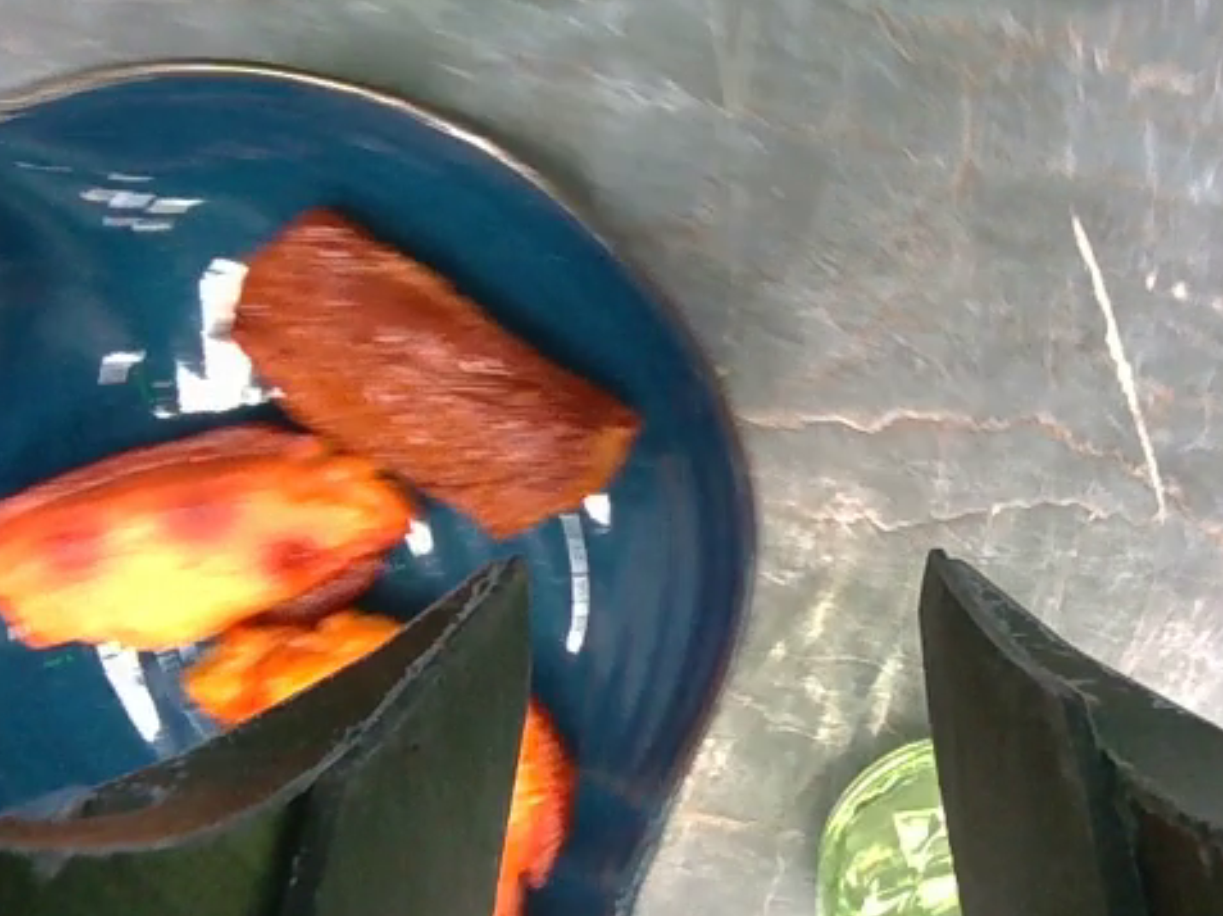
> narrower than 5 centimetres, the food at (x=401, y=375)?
Yes
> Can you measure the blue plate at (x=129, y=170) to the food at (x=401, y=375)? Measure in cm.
It's about 5.5 centimetres.
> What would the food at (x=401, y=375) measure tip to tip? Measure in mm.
Somewhere around 71 millimetres.
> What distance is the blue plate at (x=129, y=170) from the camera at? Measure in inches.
7.2 inches from the camera.
